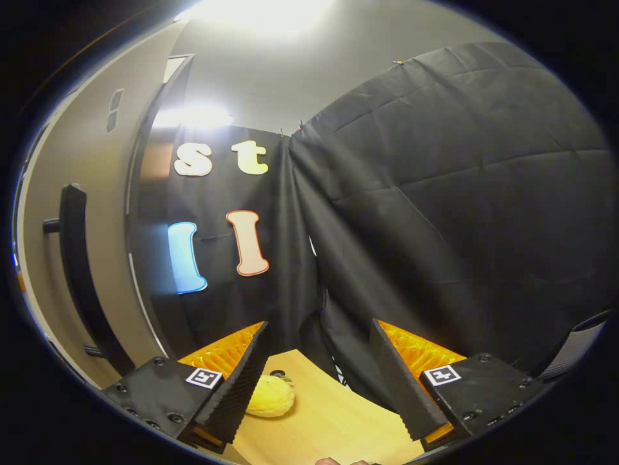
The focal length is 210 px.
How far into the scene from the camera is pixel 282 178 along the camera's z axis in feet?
3.40

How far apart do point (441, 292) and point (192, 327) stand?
84.7 cm

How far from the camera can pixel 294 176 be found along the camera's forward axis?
1049mm

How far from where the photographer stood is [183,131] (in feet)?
2.36

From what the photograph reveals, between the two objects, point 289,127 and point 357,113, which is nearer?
point 357,113

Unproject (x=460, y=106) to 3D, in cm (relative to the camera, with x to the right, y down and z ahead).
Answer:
(42.3, -41.4, 35.7)

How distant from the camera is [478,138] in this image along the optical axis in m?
0.35

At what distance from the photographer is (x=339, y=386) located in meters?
0.49

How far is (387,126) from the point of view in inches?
23.23

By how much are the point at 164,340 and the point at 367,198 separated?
72.9cm

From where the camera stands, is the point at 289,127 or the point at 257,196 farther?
the point at 289,127

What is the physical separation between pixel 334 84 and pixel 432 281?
5.868 ft

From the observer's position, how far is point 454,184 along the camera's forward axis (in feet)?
1.45

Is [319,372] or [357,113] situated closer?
[319,372]

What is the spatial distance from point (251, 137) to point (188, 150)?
0.40 meters

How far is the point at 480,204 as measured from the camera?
387 mm

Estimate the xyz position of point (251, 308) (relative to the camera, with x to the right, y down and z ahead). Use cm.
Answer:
(-23.9, 34.5, 75.6)

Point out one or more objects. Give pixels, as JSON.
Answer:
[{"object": "dark handle", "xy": [76, 271]}, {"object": "wooden table", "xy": [343, 420]}]
